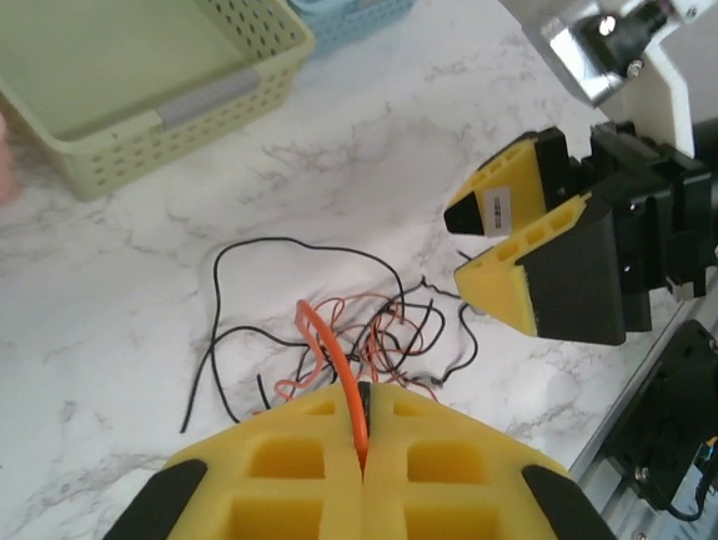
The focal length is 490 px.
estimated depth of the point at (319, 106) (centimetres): 45.9
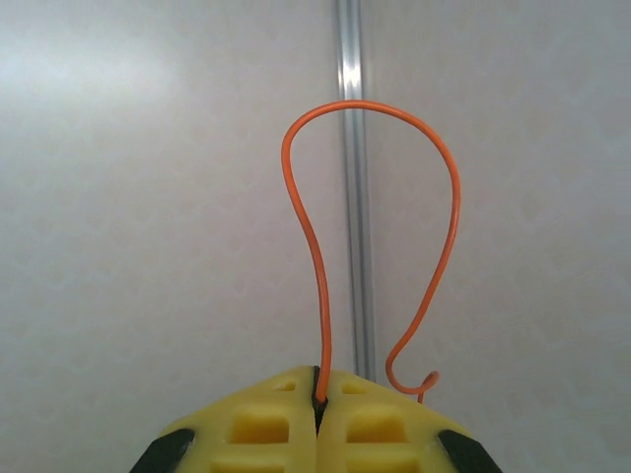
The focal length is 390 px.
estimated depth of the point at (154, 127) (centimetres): 55.0
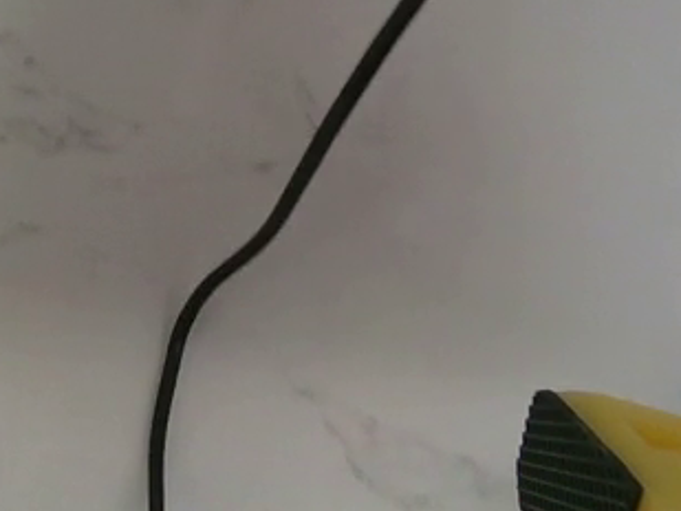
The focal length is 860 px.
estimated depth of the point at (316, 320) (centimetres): 14.5
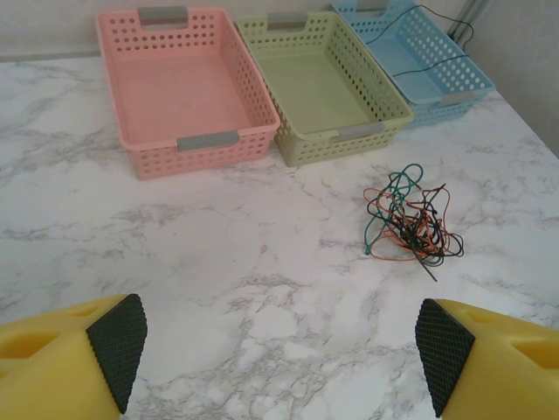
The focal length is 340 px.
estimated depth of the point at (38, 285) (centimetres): 38.8
